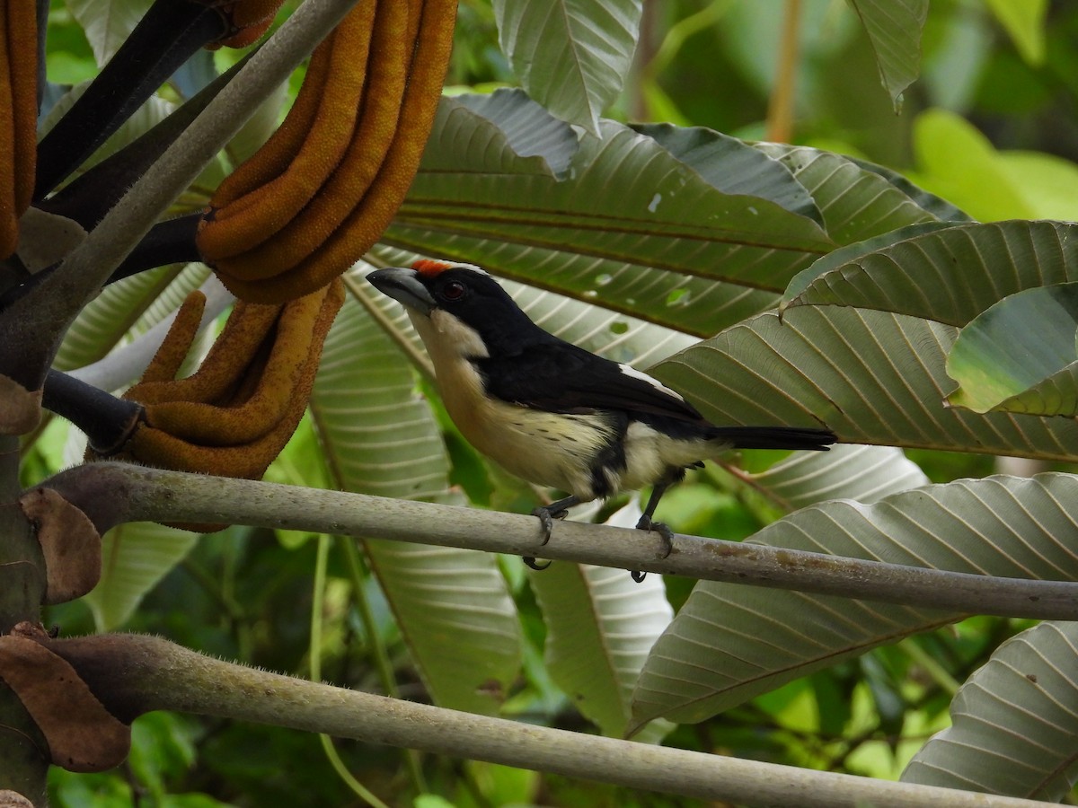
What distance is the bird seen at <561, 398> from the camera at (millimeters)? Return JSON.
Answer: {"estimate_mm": 752}
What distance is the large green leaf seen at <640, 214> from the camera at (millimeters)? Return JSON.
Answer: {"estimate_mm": 688}
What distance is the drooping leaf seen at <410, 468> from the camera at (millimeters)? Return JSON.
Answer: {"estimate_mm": 813}
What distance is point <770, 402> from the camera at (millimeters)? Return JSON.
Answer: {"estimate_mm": 649}
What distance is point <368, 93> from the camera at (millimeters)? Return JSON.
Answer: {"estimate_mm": 572}
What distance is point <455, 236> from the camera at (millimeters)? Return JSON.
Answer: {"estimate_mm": 752}
